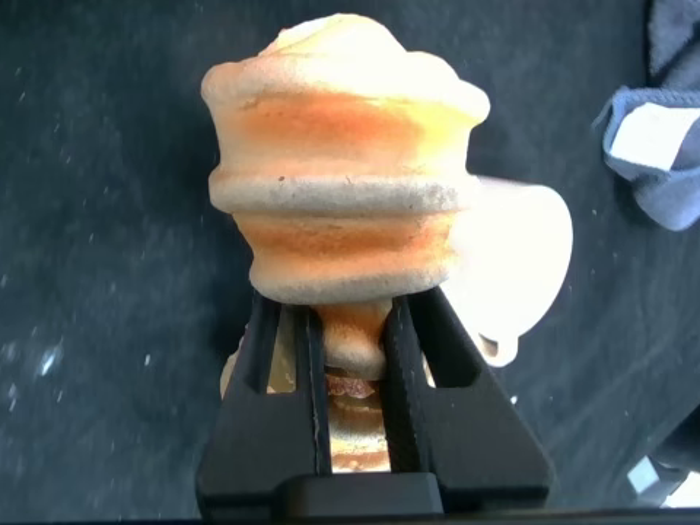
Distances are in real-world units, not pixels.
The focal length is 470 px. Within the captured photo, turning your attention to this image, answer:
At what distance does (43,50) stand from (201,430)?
12.1cm

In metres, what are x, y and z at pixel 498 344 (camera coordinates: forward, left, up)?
(0.193, -0.058, -0.033)

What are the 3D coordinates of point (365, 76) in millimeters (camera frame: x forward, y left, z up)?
(72, -2, 28)

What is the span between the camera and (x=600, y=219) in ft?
0.883

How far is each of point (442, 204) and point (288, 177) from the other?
0.027 m

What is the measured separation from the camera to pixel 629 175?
0.254m

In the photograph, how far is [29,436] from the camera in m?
0.122

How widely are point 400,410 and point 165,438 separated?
0.102m

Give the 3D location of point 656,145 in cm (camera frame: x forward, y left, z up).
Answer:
(23.8, -14.4, 5.6)

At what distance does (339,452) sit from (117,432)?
0.253 feet

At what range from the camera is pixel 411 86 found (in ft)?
0.244

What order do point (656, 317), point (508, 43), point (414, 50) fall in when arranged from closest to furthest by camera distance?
point (414, 50) → point (508, 43) → point (656, 317)

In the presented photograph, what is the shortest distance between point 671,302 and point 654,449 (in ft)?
0.578

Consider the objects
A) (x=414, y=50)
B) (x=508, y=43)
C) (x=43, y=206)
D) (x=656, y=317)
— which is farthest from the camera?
(x=656, y=317)

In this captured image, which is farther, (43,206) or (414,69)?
(43,206)

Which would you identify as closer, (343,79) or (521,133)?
(343,79)

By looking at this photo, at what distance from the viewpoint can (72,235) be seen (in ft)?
0.377

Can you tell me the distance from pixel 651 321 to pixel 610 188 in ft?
0.450

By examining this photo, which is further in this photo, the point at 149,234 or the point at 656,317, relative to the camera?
the point at 656,317

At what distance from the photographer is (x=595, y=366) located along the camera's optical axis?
321mm

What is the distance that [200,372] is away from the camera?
149mm

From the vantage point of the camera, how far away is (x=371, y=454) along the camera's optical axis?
0.105m

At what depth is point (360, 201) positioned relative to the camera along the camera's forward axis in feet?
0.249
